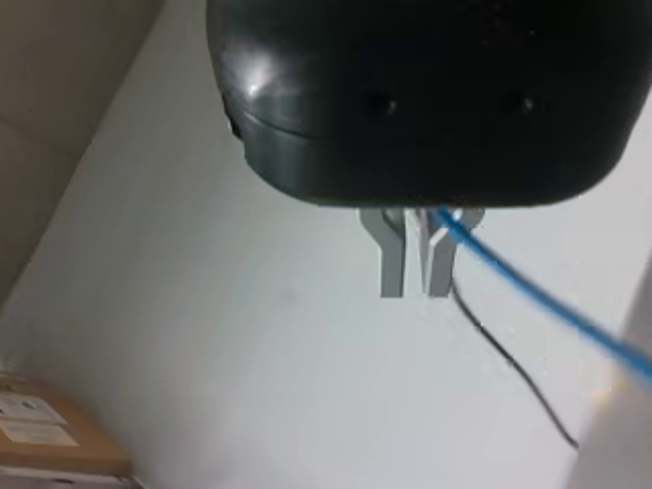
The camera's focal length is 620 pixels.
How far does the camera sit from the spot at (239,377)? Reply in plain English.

Measured from the camera, the spot at (239,377) is 1.43 m away.

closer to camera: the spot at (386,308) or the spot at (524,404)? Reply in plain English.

Comparing how far the spot at (386,308) and the spot at (524,404) are from the camera, the nearer is the spot at (524,404).

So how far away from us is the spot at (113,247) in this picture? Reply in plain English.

The distance between the lens and the spot at (113,247) is 1.92 m.

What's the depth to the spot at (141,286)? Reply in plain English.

Relative to the camera, the spot at (141,286) sits at a depth of 1.77 m.

